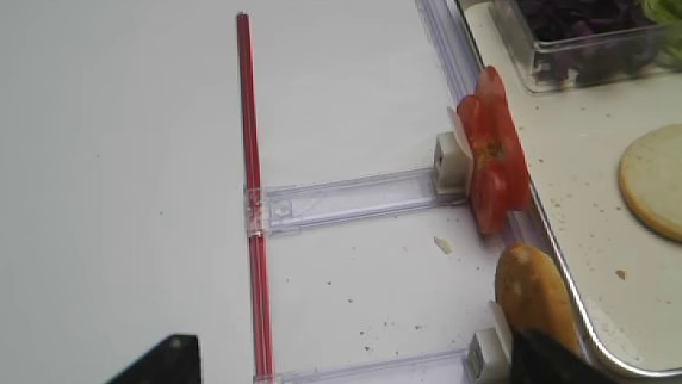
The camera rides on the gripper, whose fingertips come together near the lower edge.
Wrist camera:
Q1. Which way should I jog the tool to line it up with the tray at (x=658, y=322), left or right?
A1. right

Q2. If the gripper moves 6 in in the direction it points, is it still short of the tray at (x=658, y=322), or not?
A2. yes

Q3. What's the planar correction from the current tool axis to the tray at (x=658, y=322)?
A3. right: 7.1 in, then down: 4.0 in

